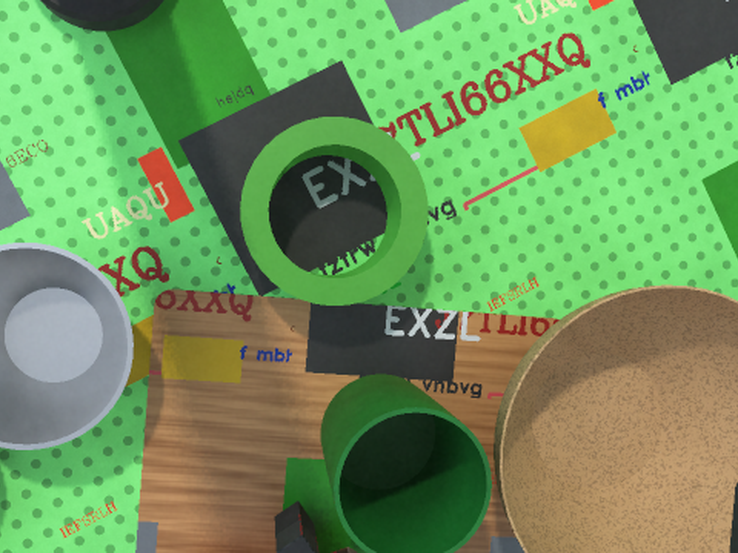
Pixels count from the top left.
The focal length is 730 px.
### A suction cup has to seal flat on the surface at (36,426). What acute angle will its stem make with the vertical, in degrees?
67

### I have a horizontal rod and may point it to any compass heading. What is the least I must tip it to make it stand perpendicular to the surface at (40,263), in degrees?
25

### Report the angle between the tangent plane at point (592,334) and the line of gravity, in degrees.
42

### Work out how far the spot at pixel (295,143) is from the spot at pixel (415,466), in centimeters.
22

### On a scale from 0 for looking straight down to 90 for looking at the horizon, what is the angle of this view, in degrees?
9

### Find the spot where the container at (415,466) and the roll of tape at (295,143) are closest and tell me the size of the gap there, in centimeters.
5

